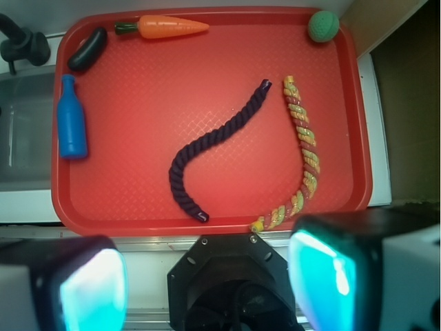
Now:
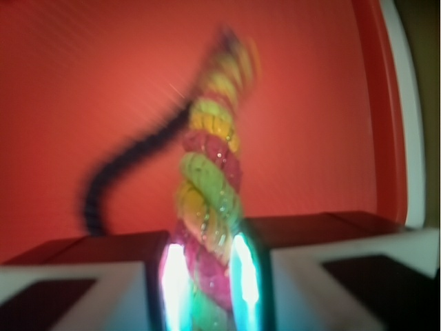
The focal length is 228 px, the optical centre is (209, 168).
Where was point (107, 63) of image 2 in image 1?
[198, 95]
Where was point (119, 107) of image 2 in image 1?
[203, 120]
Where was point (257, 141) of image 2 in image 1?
[280, 146]
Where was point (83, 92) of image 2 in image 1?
[183, 110]
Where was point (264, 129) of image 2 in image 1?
[284, 140]
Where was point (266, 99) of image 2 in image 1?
[286, 123]
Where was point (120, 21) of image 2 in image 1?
[208, 73]
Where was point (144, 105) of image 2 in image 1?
[217, 121]
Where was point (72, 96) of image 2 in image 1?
[176, 111]
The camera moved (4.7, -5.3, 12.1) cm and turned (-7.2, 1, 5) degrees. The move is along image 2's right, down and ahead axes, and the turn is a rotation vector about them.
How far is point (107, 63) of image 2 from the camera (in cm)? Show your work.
Same point in image 1: (198, 95)
Lens distortion: small
Corrected for the turn = (198, 95) rotated by (7.2, -1, -5) degrees = (185, 63)
Parallax in x = 185 − 107 = 78 px
Pixels from centre = 185 − 209 = -24 px
Depth = (focal length × move right − pixels from centre × move ahead) / parallax = (228 × 4.7 − (-24) × 12.1) / 78 = (1071.6 − (-290.4)) / 78 = 1362 / 78 = 17.5 cm
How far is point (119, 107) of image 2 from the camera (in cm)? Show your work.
Same point in image 1: (203, 120)
Lens distortion: small
Corrected for the turn = (203, 120) rotated by (7.2, -1, -5) degrees = (193, 90)
Parallax in x = 193 − 119 = 74 px
Pixels from centre = 193 − 209 = -16 px
Depth = (focal length × move right − pixels from centre × move ahead) / parallax = (228 × 4.7 − (-16) × 12.1) / 74 = (1071.6 − (-193.6)) / 74 = 1265.2 / 74 = 17.1 cm
